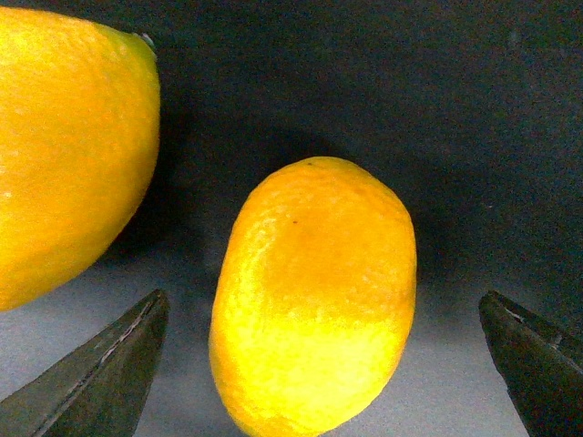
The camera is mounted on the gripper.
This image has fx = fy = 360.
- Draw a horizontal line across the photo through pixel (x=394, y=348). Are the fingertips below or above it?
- Above
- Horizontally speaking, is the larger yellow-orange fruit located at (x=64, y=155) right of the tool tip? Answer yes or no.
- No
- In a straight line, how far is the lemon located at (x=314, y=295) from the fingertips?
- 19 millimetres
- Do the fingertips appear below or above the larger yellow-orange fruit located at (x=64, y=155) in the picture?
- Below
